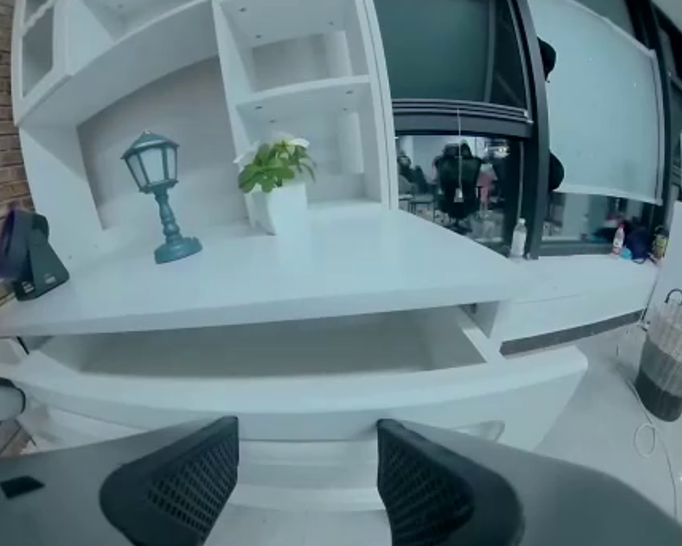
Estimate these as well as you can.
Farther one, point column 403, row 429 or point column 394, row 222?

point column 394, row 222

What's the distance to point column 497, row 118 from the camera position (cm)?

95.1 cm

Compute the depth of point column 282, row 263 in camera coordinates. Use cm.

21.4 cm

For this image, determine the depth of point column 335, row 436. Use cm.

9.2 cm

